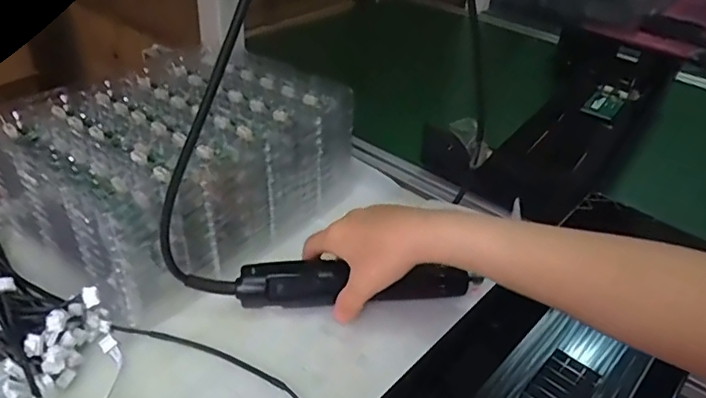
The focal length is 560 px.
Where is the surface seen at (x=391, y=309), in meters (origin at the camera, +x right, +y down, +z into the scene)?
(0.033, 0.095, 0.479)

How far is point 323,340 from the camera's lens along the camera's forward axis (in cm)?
45.0

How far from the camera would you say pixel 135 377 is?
407 mm

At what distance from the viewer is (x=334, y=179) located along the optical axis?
24.38 inches

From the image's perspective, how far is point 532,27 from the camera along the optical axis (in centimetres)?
125.4

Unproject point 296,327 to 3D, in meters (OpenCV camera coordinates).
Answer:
(-0.047, 0.106, 0.459)

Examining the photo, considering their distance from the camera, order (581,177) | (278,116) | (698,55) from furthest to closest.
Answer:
(698,55) > (581,177) > (278,116)

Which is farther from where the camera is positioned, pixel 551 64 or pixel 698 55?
pixel 698 55

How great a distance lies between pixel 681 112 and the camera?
104.9 cm

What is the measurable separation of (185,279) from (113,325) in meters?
0.068

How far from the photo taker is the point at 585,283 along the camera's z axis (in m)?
0.358

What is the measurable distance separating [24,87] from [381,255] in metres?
1.280

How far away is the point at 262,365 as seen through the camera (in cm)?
42.4

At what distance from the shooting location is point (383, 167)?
0.699 meters

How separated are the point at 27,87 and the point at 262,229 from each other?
1.139m

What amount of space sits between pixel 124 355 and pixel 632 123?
76.5 centimetres

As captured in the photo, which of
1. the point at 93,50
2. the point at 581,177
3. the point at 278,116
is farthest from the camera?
the point at 93,50

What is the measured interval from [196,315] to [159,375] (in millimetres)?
62

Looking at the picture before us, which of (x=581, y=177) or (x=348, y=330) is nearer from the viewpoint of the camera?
(x=348, y=330)

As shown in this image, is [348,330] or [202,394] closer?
[202,394]

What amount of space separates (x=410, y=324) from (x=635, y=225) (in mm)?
230

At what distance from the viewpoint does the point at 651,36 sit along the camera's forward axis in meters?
1.152

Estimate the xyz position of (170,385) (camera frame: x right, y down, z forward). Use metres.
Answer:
(-0.133, 0.135, 0.403)
